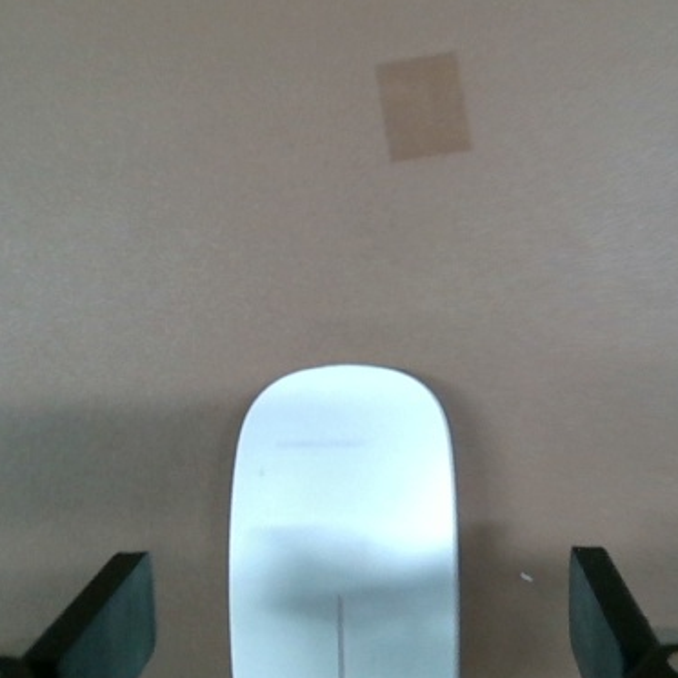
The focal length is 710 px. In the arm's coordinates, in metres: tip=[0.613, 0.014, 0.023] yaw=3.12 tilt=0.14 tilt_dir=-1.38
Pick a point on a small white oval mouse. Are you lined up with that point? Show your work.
Small white oval mouse: at (346, 537)
Spot straight below the gripper: (370, 546)
Gap right in the image ≈ -0.006 m
Gap up in the image ≈ 0.002 m
Image right, in the arm's axes = (cos(yaw), sin(yaw)) = (cos(3.12), sin(3.12)) = (-1.000, 0.022)
Image up, in the arm's axes = (-sin(yaw), cos(yaw)) = (-0.022, -1.000)
Move = gap right × image right + gap up × image up = -0.006 × (-1.000, 0.022) + 0.002 × (-0.022, -1.000) = (0.006, -0.002) m
Goal = tip + move = (0.613, 0.014) + (0.006, -0.002) = (0.619, 0.012) m
Length of the move = √(0.006² + (-0.002)²) = 0.006 m
Lined up (within 0.02 m)? 0.006 < 0.02, so yes
